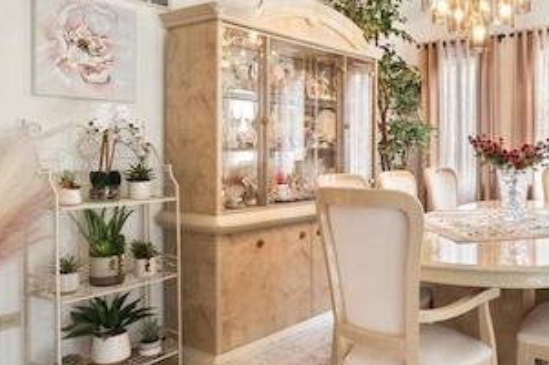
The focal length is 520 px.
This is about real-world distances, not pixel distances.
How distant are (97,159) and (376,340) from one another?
6.36 ft

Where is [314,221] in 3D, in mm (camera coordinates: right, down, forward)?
(291, 258, 3521)

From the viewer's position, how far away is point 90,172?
9.81 ft

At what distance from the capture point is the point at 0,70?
2735 millimetres

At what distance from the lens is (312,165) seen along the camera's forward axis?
3.90 metres

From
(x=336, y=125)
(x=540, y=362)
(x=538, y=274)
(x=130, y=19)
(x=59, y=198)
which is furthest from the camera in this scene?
(x=336, y=125)

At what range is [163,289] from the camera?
334 cm

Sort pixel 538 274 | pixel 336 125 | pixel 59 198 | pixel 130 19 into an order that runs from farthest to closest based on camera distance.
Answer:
1. pixel 336 125
2. pixel 130 19
3. pixel 59 198
4. pixel 538 274

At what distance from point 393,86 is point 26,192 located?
2995 mm

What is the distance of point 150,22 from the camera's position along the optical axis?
10.7ft

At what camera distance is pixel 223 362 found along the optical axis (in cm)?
304

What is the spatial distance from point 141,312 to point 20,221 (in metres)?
0.82

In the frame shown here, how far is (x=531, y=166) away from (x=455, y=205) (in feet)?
3.39

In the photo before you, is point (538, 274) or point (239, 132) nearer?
point (538, 274)

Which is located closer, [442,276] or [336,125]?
[442,276]

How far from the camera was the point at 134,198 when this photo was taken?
9.67ft

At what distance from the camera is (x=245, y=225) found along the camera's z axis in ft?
10.1

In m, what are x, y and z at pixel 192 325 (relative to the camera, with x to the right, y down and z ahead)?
(-0.43, 0.80, 3.17)

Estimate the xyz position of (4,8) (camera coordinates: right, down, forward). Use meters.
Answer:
(-1.22, -0.83, 2.72)

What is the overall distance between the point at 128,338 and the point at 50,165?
0.99 metres

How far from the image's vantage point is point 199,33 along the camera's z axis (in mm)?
3086

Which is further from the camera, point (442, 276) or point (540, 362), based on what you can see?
point (540, 362)

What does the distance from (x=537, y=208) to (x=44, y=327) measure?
2.77 metres
